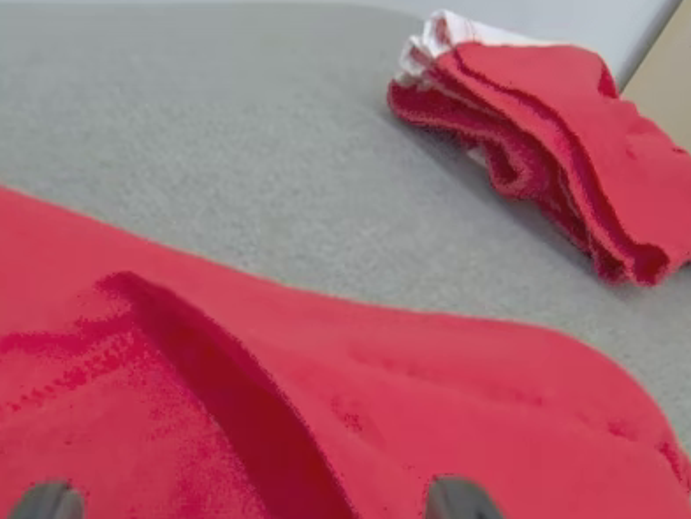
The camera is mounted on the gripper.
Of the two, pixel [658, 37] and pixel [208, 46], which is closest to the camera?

pixel [208, 46]

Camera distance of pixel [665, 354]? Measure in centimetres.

39.5

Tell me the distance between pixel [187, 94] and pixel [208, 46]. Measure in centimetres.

6.2

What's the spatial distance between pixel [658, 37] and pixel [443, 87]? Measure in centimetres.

117.1

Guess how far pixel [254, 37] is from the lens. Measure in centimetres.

49.3

